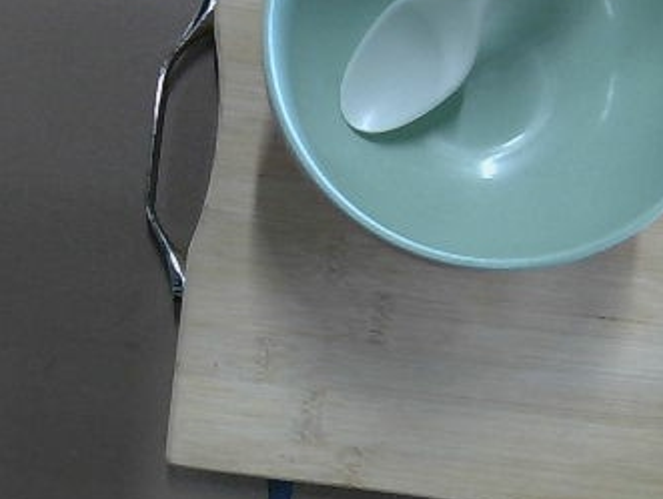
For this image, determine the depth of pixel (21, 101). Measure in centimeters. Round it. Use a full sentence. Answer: The distance from the camera to pixel (21, 101) is 34 centimeters.
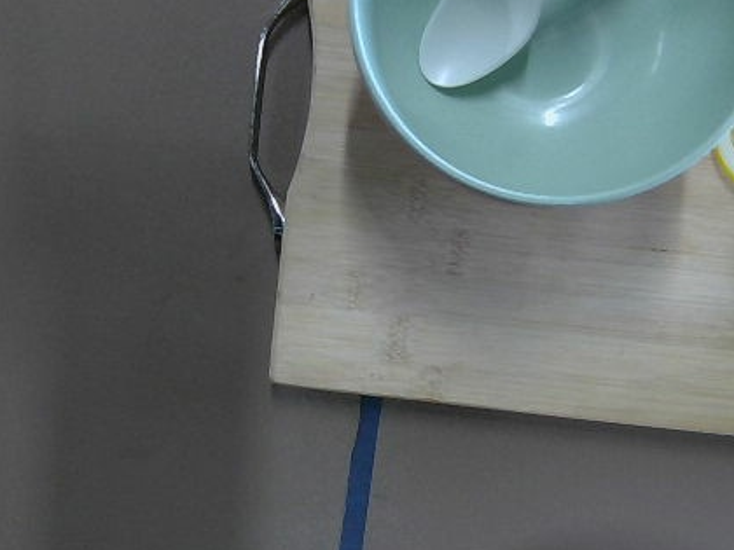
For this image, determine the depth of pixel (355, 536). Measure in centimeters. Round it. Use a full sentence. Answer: The distance from the camera to pixel (355, 536) is 35 centimeters.
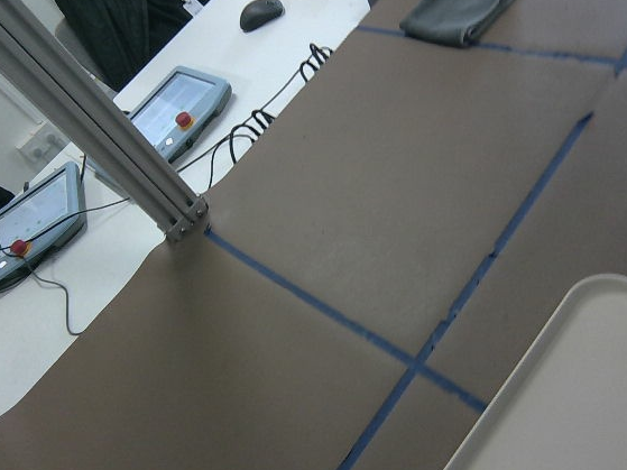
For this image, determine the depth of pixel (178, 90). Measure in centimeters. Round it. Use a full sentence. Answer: The distance from the camera to pixel (178, 90) is 110 centimeters.
